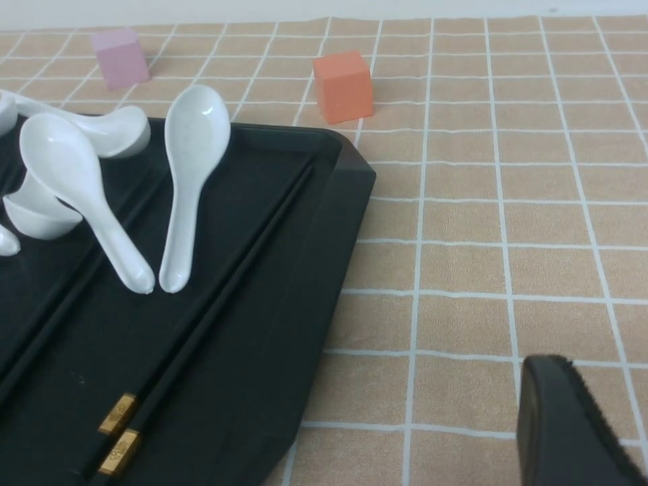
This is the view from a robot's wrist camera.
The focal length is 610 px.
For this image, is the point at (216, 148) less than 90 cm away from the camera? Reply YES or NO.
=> YES
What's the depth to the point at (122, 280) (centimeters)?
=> 34.7 cm
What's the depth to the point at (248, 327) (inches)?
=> 12.6 in
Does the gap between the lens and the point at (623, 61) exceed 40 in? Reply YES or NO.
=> NO
